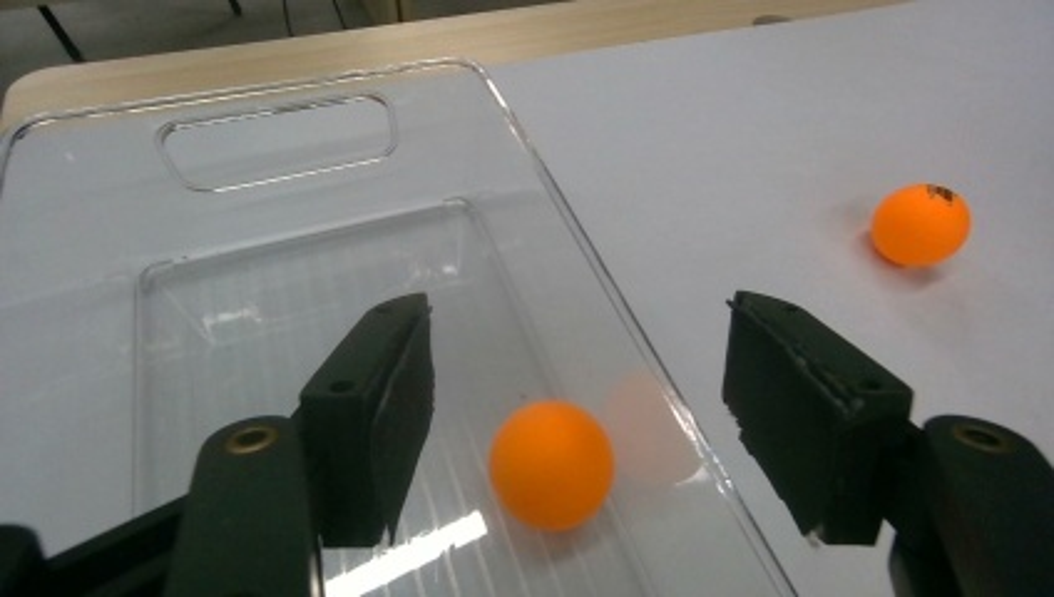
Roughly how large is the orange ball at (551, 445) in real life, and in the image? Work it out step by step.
Actual size ≈ 3.9 cm
Edges: (551, 401), (551, 528)
Size in pixels = 528 - 401 = 127 px
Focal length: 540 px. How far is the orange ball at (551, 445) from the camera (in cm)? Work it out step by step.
Depth = focal length * actual size / size in pixels = 540 * 3.9 / 127 = 16.6 cm
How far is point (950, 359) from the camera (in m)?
0.25
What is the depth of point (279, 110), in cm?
19.7
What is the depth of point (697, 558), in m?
0.19
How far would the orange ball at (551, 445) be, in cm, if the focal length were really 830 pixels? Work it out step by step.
Depth = focal length * actual size / size in pixels = 830 * 3.9 / 127 = 25.5 cm
